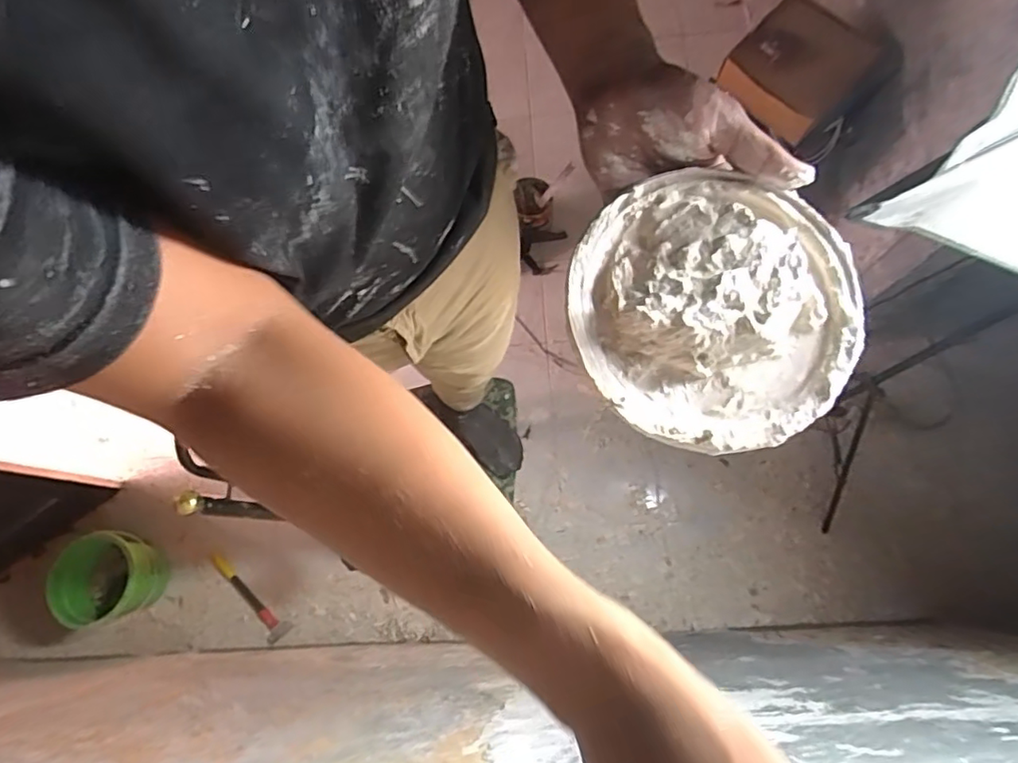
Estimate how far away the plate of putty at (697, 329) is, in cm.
36.8
